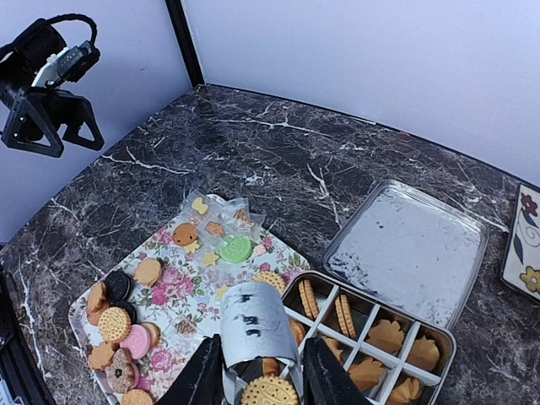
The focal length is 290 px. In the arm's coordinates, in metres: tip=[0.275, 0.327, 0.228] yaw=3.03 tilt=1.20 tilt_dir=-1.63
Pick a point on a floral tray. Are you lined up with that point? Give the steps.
Floral tray: pixel (180, 304)
Spot straight below the gripper: (287, 390)
Error right in the image ≈ -0.133 m
Error up in the image ≈ 0.111 m
Image right, in the arm's axes = (cos(yaw), sin(yaw)) = (cos(3.03), sin(3.03)) = (-0.994, 0.111)
Image up, in the arm's axes = (-sin(yaw), cos(yaw)) = (-0.111, -0.994)
Move = error right * image right + error up * image up = -0.133 * (-0.994, 0.111) + 0.111 * (-0.111, -0.994) = (0.120, -0.125) m
New position = tip + move = (0.275, 0.327) + (0.120, -0.125) = (0.395, 0.202) m
Distance to move = sqrt(0.120^2 + (-0.125)^2) = 0.173 m
Lined up (within 0.02 m)? 0.173 >= 0.02, so no
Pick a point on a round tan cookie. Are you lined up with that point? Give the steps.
Round tan cookie: pixel (115, 324)
Spot straight below the gripper: (287, 390)
Error right in the image ≈ -0.209 m
Error up in the image ≈ 0.070 m
Image right, in the arm's axes = (cos(yaw), sin(yaw)) = (cos(3.03), sin(3.03)) = (-0.994, 0.111)
Image up, in the arm's axes = (-sin(yaw), cos(yaw)) = (-0.111, -0.994)
Move = error right * image right + error up * image up = -0.209 * (-0.994, 0.111) + 0.070 * (-0.111, -0.994) = (0.200, -0.093) m
New position = tip + move = (0.275, 0.327) + (0.200, -0.093) = (0.475, 0.234) m
Distance to move = sqrt(0.200^2 + (-0.093)^2) = 0.221 m
Lined up (within 0.02 m)? 0.221 >= 0.02, so no
